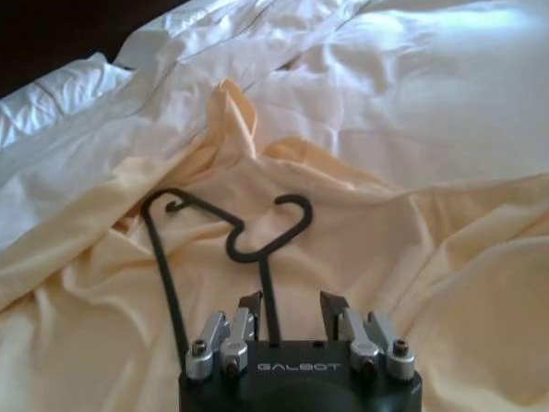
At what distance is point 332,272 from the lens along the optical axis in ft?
0.87

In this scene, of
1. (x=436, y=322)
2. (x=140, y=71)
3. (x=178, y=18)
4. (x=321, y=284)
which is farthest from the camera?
(x=178, y=18)

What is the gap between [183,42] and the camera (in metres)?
0.76

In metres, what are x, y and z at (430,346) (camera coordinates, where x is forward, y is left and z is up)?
(0.185, -0.097, -0.066)

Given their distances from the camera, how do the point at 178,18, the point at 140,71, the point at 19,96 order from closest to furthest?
the point at 140,71 → the point at 19,96 → the point at 178,18

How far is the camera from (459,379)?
0.574 feet

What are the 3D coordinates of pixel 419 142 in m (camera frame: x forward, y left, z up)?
(0.353, -0.172, 0.056)

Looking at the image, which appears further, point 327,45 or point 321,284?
point 327,45

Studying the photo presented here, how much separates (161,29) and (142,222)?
95.6cm

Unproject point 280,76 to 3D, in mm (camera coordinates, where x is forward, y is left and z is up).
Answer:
(595, -11, 193)

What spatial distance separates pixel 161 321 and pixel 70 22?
134.9cm

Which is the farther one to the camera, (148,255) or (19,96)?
(19,96)

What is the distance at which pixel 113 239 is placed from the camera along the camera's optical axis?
0.37 metres

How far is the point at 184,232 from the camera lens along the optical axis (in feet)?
1.17

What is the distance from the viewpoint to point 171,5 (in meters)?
1.50

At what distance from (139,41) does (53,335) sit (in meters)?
1.15

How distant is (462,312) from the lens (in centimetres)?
19.6

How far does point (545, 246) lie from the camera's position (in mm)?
201

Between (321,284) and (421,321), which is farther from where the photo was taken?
(321,284)

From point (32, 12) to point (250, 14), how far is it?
0.93m

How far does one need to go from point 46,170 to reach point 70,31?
986mm

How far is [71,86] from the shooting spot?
39.28 inches

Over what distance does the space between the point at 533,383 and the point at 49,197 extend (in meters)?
0.62
